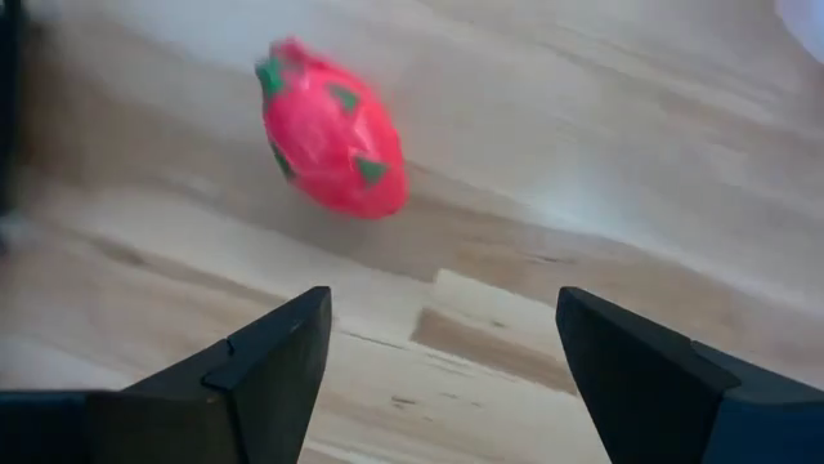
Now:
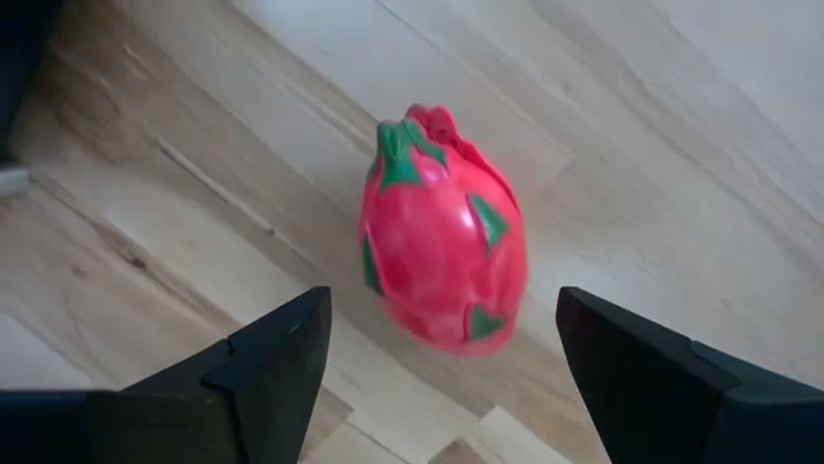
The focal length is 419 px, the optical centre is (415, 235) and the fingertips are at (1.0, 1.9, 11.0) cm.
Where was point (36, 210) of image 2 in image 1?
[44, 247]
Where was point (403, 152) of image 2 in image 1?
[274, 74]
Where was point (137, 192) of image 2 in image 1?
[116, 203]
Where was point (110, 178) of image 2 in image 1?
[92, 200]
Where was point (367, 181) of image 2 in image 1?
[262, 107]
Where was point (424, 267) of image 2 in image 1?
[312, 139]
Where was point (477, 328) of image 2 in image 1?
[367, 172]
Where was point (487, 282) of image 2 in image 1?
[358, 137]
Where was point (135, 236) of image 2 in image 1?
[126, 238]
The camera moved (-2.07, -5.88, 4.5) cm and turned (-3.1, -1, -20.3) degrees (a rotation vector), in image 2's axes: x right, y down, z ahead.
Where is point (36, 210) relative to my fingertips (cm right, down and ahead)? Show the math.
In image 1: (44, 247)
Lens distortion: small
Corrected for the turn = (44, 247) rotated by (3.1, 1, 20.3) degrees = (76, 97)
Parallax in y = 97 - 210 = -113 px
Pixels from centre = 97 - 235 = -138 px
Depth = (focal length * move down - pixels from centre * move ahead) / parallax = (419 * (-5.88) - (-138) * 4.5) / (-113) = (-2463.72 - (-621)) / (-113) = -1842.72 / (-113) = 16.3 cm
Right of the camera: about -15.0 cm
Down from the camera: about -1.0 cm
From the fingertips = (right, down, depth) - fingertips = (-15.0, -1.0, 16.3) - (1.0, 1.9, 11.0) = (-16.0, -2.9, 5.3) cm
Would the fingertips close on that exact spot? no
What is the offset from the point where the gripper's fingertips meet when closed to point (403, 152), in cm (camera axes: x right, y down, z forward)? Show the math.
In image 1: (274, 74)
Lens distortion: small
Corrected for the turn = (274, 74) rotated by (3.1, 1, 20.3) degrees = (348, 10)
Parallax in y = 10 - 152 = -142 px
Pixels from centre = 10 - 235 = -225 px
Depth = (focal length * move down - pixels from centre * move ahead) / parallax = (419 * (-5.88) - (-225) * 4.5) / (-142) = (-2463.72 - (-1012.5)) / (-142) = -1451.22 / (-142) = 10.2 cm
Right of the camera = (x - centre x) * depth / focal length = (403 - 415) * 10.2 / 419 = -0.3 cm
Down from the camera = (y - centre y) * depth / focal length = (152 - 235) * 10.2 / 419 = -2.0 cm
From the fingertips = (right, down, depth) - fingertips = (-0.3, -2.0, 10.2) - (1.0, 1.9, 11.0) = (-1.3, -3.9, -0.8) cm
Would the fingertips close on that exact spot? no
